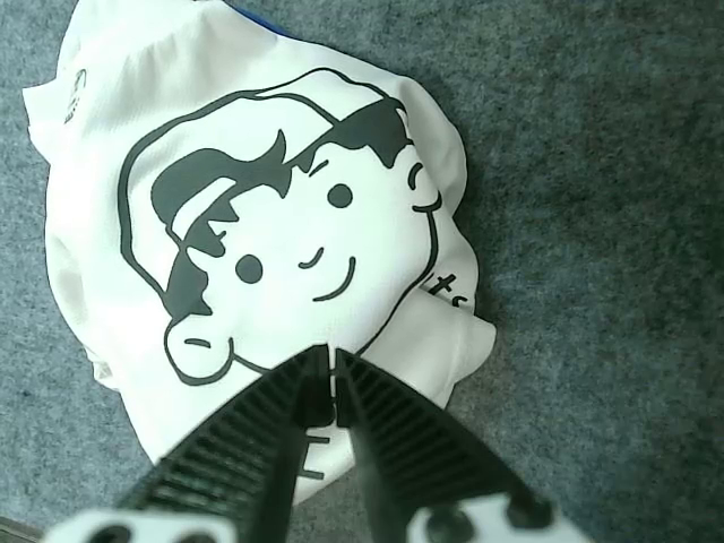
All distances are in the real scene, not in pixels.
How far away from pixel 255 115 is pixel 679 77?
0.179 metres

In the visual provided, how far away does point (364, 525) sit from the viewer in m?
0.257

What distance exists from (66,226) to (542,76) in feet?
0.696

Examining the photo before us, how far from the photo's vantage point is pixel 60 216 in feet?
0.704

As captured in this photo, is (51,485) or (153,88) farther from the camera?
(51,485)

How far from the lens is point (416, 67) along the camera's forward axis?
0.233 meters

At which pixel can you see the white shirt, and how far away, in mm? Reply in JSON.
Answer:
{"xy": [261, 226], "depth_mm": 191}

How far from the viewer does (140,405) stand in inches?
8.02

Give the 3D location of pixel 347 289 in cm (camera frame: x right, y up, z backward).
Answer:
(-0.4, -0.6, -17.7)

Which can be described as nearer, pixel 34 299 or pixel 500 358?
pixel 500 358

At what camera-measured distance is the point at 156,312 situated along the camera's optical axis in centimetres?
19.6

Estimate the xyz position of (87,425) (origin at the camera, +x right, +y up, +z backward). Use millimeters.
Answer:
(-150, -84, -283)

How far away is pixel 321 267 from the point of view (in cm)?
18.0

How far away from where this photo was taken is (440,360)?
0.200m

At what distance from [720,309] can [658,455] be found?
0.070 metres

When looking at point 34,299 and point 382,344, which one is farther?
point 34,299

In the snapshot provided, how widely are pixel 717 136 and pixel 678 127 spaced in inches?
0.64

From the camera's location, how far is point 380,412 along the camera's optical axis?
102 millimetres
